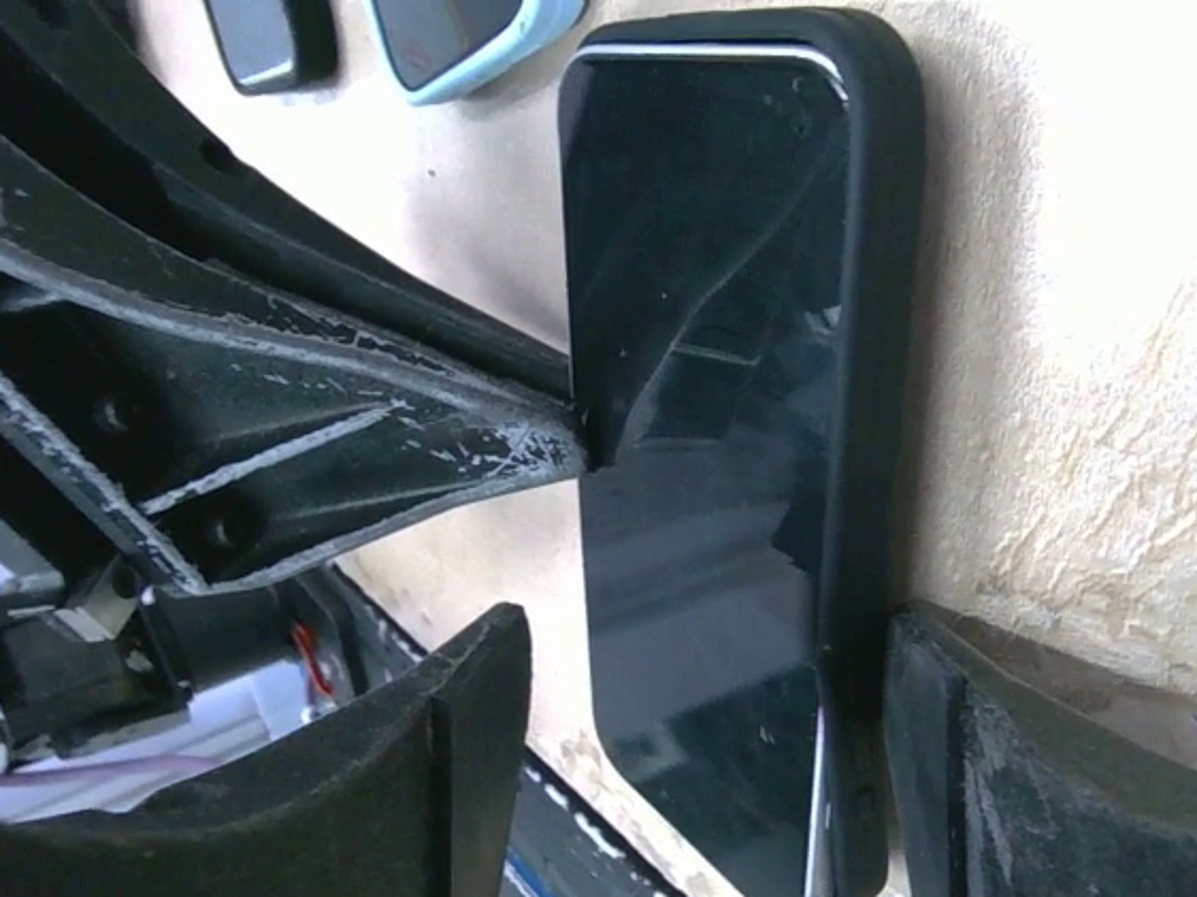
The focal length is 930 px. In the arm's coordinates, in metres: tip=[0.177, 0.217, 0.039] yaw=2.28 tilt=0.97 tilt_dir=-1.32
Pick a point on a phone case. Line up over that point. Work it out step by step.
Phone case: at (884, 322)
Going straight down, the gripper lands at: (740, 604)
Gap right in the image ≈ 0.019 m
Gap up in the image ≈ 0.051 m
Image right, in the arm's axes = (cos(yaw), sin(yaw)) = (cos(2.28), sin(2.28)) = (-0.651, 0.759)
Image up, in the arm's axes = (-sin(yaw), cos(yaw)) = (-0.759, -0.651)
Move = gap right × image right + gap up × image up = 0.019 × (-0.651, 0.759) + 0.051 × (-0.759, -0.651) = (-0.051, -0.019) m
Goal = tip + move = (0.177, 0.217) + (-0.051, -0.019) = (0.126, 0.198) m
Distance to move = √((-0.051)² + (-0.019)²) = 0.054 m
Already lined up (within 0.02 m)? 0.054 ≥ 0.02, so no
